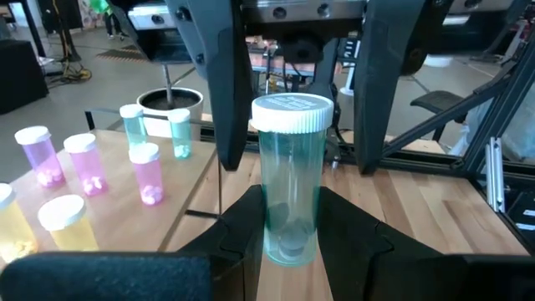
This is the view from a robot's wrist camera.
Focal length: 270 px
Considering the location of the yellow bottle at (62, 217), what displacement along the camera's left/right, up/down and forward/back would the white cap at (288, 113) need to reach it? Answer in m. Roughly is fine. 0.15 metres to the left, 0.06 metres down, 0.10 metres forward
Direction in the image for moving the yellow bottle at (62, 217) to the pink bottle at (32, 137)? Answer up or down. up
The pink bottle at (32, 137): which way does the white cap at (288, 113) have to move to get there, right or left? left
If the robot picked up the pink bottle at (32, 137) and carried it to the yellow bottle at (62, 217), would that object end up farther from the camera or closer to it than where it started? closer
